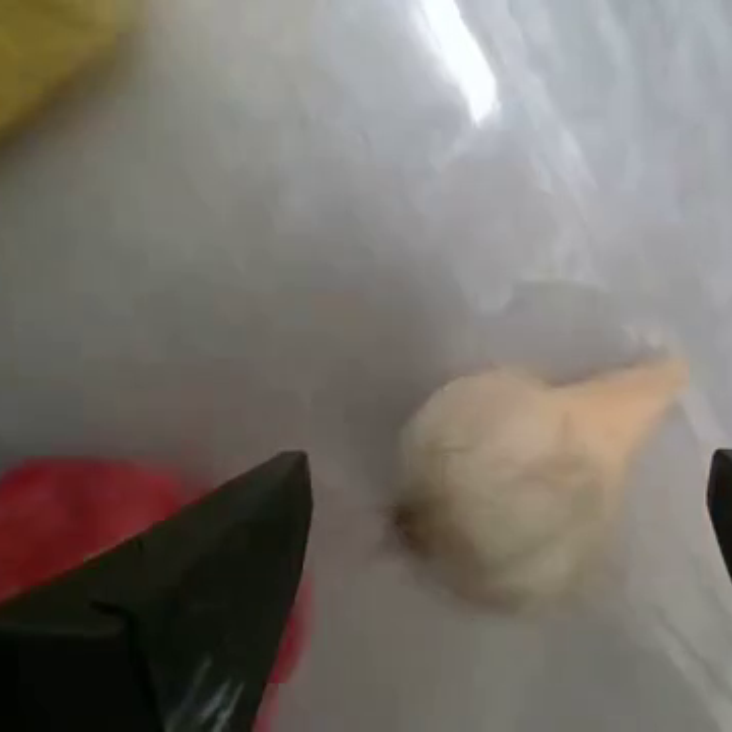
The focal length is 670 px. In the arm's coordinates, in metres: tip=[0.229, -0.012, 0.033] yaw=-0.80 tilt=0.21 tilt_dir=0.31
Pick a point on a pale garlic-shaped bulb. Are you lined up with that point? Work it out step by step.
Pale garlic-shaped bulb: at (527, 472)
Where the gripper would land: (472, 419)
Offset right in the image ≈ 0.013 m
Offset up in the image ≈ -0.013 m
Image right, in the arm's axes = (cos(yaw), sin(yaw)) = (cos(-0.80), sin(-0.80)) = (0.697, -0.717)
Image up, in the arm's axes = (-sin(yaw), cos(yaw)) = (0.717, 0.697)
Move = offset right × image right + offset up × image up = 0.013 × (0.697, -0.717) + (-0.013) × (0.717, 0.697) = (0.000, -0.018) m
Target = tip + move = (0.229, -0.012) + (0.000, -0.018) = (0.229, -0.030) m
Distance to move = √(0.000² + (-0.018)²) = 0.018 m
Lined up (within 0.02 m)? 0.018 < 0.02, so yes
